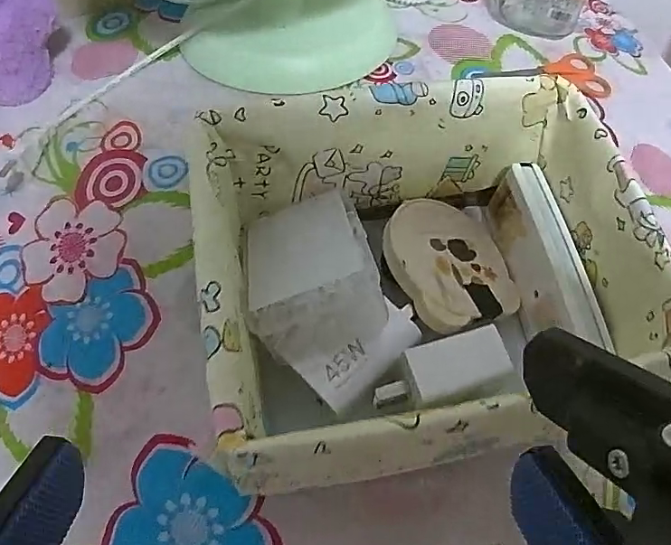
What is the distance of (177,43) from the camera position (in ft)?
1.284

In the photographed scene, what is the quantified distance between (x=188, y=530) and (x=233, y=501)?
0.026 metres

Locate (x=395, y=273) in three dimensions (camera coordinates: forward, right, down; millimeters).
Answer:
(271, 29, 0)

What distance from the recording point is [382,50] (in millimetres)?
407

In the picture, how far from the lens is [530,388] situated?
4.37 inches

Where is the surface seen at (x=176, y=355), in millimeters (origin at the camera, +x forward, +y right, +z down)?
(281, -83, 44)

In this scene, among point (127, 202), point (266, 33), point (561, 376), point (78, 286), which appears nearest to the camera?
point (561, 376)

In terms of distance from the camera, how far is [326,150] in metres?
0.261

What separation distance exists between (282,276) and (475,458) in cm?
13.4

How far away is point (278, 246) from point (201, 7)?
0.270 meters

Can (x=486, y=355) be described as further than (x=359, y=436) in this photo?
Yes

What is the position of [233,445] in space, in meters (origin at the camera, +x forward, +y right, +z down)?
(0.166, -0.031, 0.054)

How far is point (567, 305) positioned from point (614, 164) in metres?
0.073

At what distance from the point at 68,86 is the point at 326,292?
12.02 inches

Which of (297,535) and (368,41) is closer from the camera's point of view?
(297,535)

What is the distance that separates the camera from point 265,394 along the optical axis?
26.4cm

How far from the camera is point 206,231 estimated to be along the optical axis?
0.683 ft

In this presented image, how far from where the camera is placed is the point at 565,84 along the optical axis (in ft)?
0.854

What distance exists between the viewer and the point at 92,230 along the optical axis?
316 millimetres

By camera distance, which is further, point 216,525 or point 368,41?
point 368,41

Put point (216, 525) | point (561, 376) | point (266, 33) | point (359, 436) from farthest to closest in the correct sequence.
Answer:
point (266, 33)
point (216, 525)
point (359, 436)
point (561, 376)

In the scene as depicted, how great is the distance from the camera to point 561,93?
26.2 cm

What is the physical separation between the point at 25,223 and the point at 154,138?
10.5 cm
